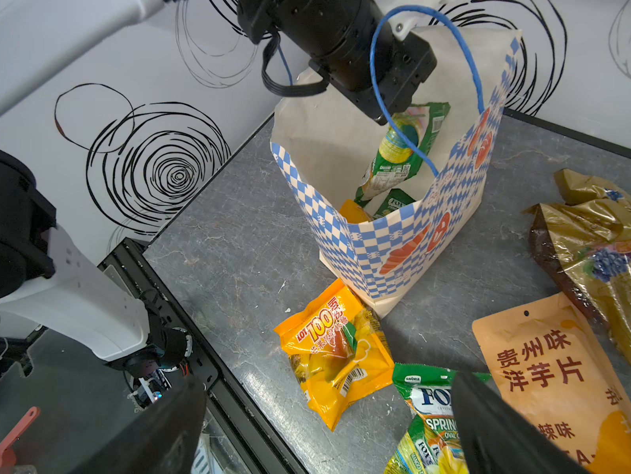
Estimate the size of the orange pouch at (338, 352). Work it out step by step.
True size ≈ 13.7 cm
Edge pixels: (299, 383), (378, 321)
Apparent size = √((378 − 299)² + (383 − 321)²) = 100 px
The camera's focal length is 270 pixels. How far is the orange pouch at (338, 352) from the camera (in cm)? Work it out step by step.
Depth = focal length × true size / apparent size = 270 × 13.7 / 100 = 37.0 cm
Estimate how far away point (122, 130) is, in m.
0.53
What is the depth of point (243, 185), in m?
0.63
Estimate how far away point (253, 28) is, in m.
0.17
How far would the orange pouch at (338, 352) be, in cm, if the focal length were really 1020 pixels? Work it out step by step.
Depth = focal length × true size / apparent size = 1020 × 13.7 / 100 = 139.7 cm
